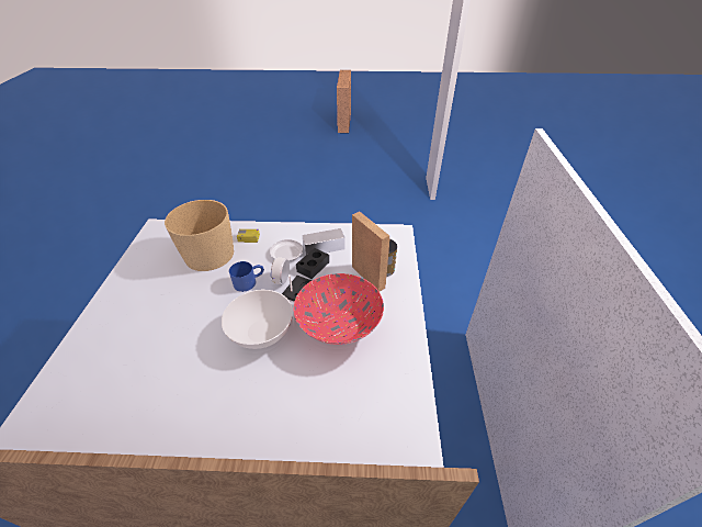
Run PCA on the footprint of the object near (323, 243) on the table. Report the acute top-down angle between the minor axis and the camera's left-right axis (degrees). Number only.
74
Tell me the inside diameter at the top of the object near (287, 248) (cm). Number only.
10.9
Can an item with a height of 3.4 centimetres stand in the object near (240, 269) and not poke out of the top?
Yes
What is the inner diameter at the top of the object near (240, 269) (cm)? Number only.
7.0
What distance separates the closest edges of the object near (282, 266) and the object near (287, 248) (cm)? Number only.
3.4
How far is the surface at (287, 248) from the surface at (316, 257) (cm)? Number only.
11.9
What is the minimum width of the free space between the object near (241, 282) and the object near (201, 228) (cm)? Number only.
7.8
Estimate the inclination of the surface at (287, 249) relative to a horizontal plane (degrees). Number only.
2
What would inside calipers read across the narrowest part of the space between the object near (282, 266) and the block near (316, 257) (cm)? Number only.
2.0
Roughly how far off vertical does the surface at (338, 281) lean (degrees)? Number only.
30
